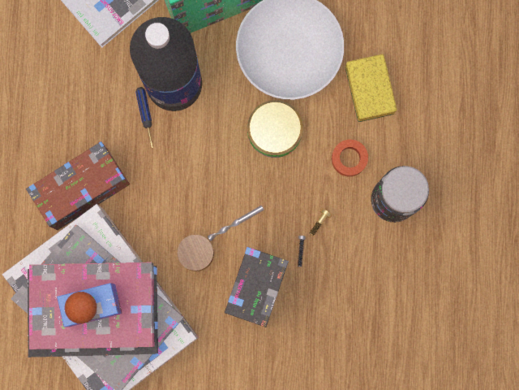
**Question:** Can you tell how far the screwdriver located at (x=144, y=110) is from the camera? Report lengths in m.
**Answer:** 1.78 m

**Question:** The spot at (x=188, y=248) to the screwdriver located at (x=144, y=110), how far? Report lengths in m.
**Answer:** 0.23 m

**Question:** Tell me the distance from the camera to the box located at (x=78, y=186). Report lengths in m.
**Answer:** 1.70 m

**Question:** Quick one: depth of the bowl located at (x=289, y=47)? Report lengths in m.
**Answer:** 1.80 m

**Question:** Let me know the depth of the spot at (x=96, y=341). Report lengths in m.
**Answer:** 1.60 m

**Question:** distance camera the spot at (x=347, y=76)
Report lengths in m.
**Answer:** 1.80 m

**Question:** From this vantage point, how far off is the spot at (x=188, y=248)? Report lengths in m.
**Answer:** 1.74 m

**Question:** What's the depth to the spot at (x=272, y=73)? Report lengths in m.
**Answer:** 1.80 m

